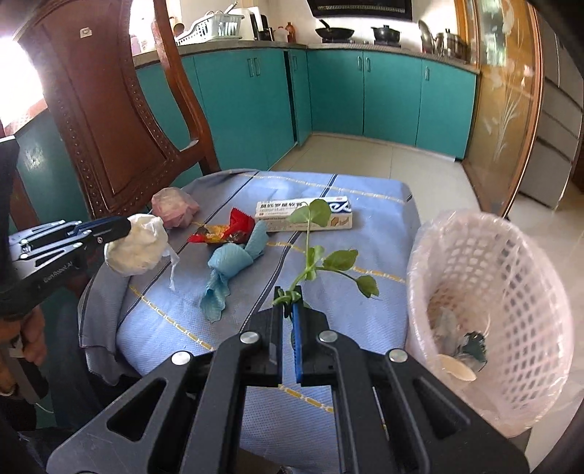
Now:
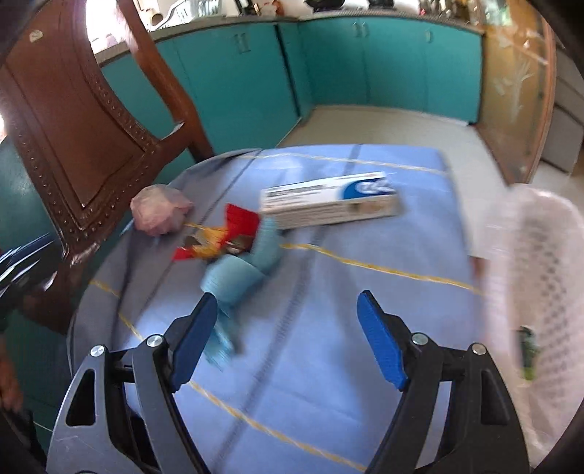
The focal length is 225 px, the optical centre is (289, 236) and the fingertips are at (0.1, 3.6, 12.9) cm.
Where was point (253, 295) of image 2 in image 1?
[243, 273]
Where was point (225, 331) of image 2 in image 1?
[221, 296]
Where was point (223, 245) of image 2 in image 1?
[226, 236]
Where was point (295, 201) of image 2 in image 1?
[280, 212]
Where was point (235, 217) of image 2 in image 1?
[237, 218]
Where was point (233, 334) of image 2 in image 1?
[226, 298]
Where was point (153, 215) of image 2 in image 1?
[171, 210]
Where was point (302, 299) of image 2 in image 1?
[278, 279]
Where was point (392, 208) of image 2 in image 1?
[349, 223]
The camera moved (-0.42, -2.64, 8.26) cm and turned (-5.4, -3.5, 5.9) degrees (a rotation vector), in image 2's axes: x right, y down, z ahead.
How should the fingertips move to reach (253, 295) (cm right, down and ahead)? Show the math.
Same point in image 1: (243, 273)
Lens distortion: small
With the camera's turn undone = (243, 273) rotated by (5.4, 3.5, -5.9) degrees = (260, 255)
Disparity in y = 255 - 295 = -40 px
Pixels from centre = 255 - 236 = 19 px
Depth = (focal length × move down - pixels from centre × move ahead) / disparity = (225 × (-2.64) - 19 × 8.26) / (-40) = (-594 - 156.94) / (-40) = -750.94 / (-40) = 18.8 cm
Right of the camera ≈ -3.1 cm
Down from the camera ≈ 5.1 cm
Offset = (right, down, depth) - fingertips = (-3.1, 5.1, 18.8) - (0.1, 3.6, 12.9) = (-3.2, 1.5, 5.9) cm
Is that point where the fingertips would close? no
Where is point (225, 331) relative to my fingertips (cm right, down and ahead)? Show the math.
Same point in image 1: (221, 296)
Lens distortion: too large to triangulate
Depth by eye ≈ 16.5 cm
Right of the camera ≈ -5.1 cm
Down from the camera ≈ 7.7 cm
Offset = (right, down, depth) - fingertips = (-5.1, 7.7, 16.5) - (0.1, 3.6, 12.9) = (-5.2, 4.1, 3.6) cm
Is that point where the fingertips would close? no
